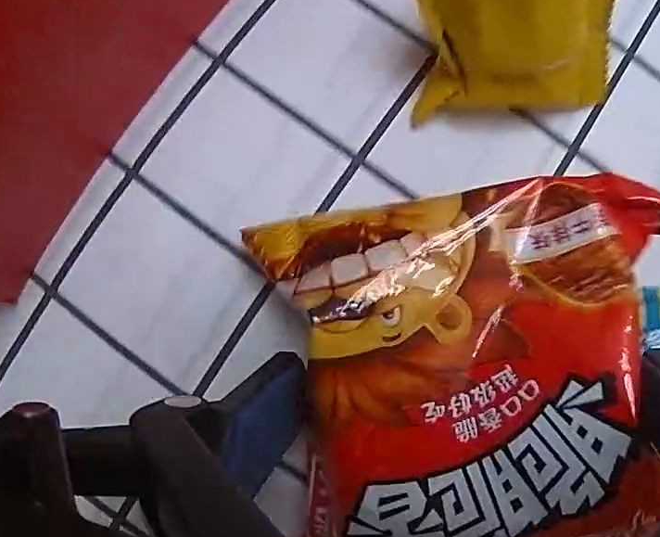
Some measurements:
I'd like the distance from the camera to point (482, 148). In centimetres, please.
18.3 cm

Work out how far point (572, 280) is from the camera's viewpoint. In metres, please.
0.131 m

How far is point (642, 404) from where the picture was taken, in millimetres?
126 mm

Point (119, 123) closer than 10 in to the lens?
yes

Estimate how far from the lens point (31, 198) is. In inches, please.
6.0 in

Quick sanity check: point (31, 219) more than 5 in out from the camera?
yes

